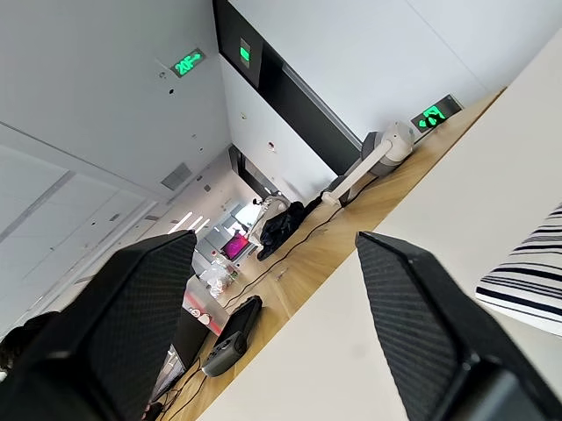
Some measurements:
Q: Report the point-to-point distance between the point at (x=292, y=302) and the point at (x=136, y=254). Answer in centimeters.
A: 46 centimetres
Q: How far does the camera sit from the point at (x=292, y=302), in centimeters?
A: 51 centimetres
Q: Which of these is closer to the viewer: the point at (x=346, y=190) or the point at (x=19, y=124)?
A: the point at (x=346, y=190)
Q: What's the range from the camera to the point at (x=283, y=238), in centimeters?
A: 122 centimetres
